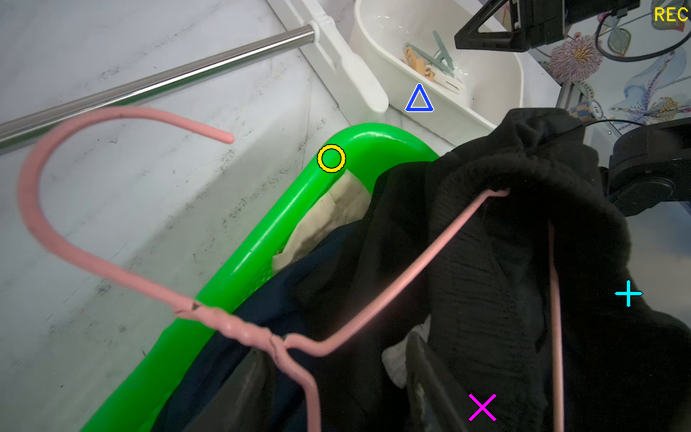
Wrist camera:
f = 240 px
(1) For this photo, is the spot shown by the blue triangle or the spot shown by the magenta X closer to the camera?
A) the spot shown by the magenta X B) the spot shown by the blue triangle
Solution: A) the spot shown by the magenta X
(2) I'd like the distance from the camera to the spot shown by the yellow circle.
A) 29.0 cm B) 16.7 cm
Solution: B) 16.7 cm
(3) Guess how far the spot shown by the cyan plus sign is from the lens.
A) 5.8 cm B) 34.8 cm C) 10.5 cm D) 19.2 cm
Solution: C) 10.5 cm
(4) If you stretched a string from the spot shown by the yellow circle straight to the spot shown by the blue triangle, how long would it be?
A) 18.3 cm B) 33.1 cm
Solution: A) 18.3 cm
